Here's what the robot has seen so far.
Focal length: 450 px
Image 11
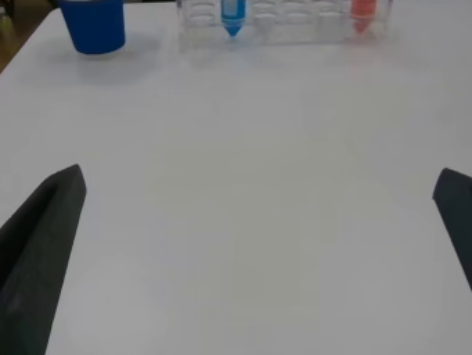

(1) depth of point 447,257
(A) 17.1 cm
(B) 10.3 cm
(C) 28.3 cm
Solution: C
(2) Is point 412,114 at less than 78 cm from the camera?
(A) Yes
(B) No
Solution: A
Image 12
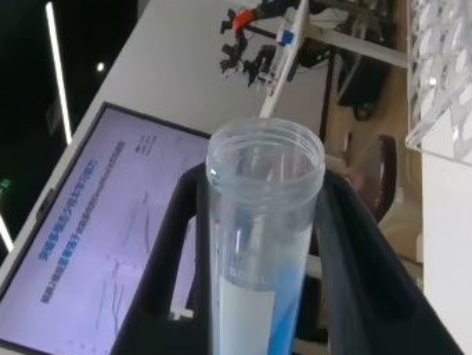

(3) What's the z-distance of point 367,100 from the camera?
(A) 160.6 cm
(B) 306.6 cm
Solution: B
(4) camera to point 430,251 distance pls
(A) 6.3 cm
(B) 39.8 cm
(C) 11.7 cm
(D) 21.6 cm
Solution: B
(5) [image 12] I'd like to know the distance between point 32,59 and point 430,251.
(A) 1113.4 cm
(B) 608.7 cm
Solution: B
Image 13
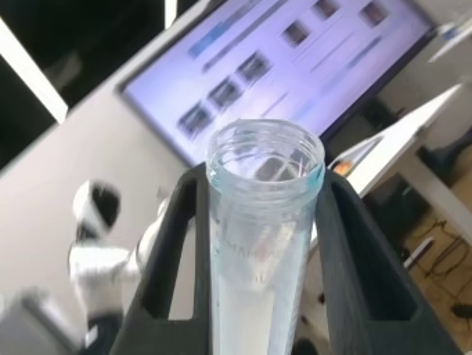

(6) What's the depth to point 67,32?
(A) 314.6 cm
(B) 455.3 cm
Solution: B
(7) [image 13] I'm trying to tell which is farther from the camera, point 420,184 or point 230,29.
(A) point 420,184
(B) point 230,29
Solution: B
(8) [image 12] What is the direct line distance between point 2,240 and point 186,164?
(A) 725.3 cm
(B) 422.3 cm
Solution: B
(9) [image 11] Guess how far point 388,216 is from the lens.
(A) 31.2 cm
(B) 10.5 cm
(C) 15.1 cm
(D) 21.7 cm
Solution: A
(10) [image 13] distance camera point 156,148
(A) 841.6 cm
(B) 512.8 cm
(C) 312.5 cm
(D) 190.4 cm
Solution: C
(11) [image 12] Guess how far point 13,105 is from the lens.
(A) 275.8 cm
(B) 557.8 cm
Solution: B
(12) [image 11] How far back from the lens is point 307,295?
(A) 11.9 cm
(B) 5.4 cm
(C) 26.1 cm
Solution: C
